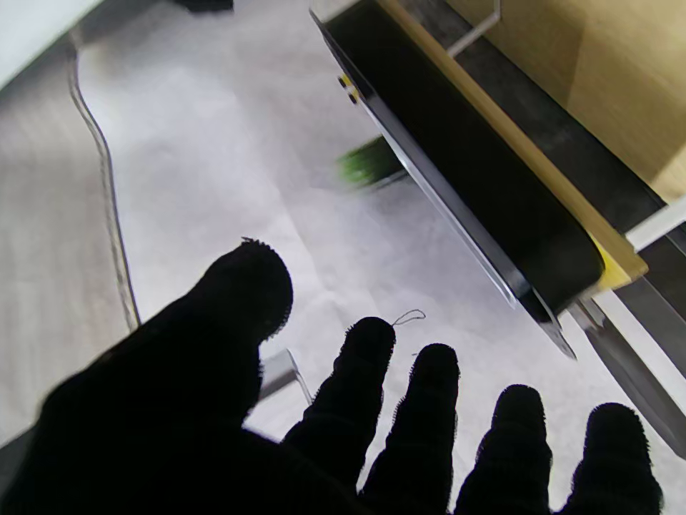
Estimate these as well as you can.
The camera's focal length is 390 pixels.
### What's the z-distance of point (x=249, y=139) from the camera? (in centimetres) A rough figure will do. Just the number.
76

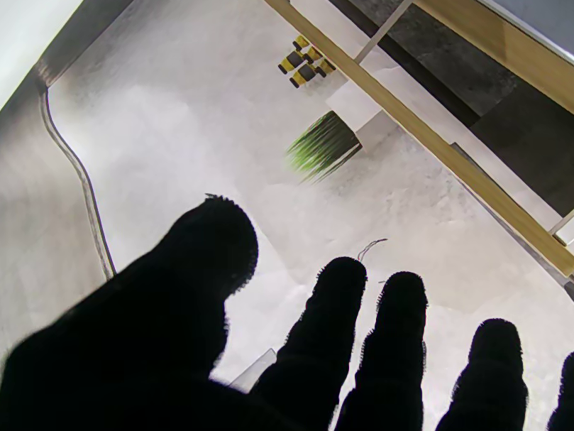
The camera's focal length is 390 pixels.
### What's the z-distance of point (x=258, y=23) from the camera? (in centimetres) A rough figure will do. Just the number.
78

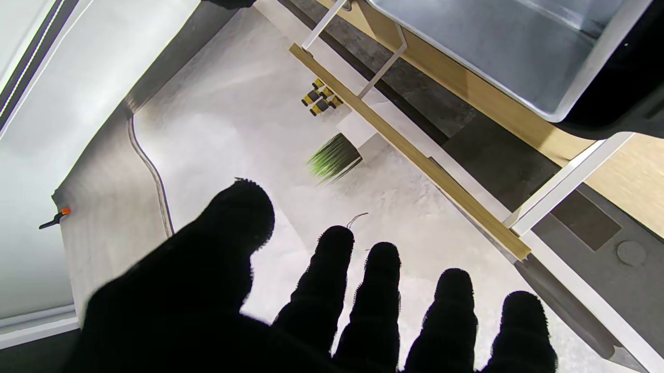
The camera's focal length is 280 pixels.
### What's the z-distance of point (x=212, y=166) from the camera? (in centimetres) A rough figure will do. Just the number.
85

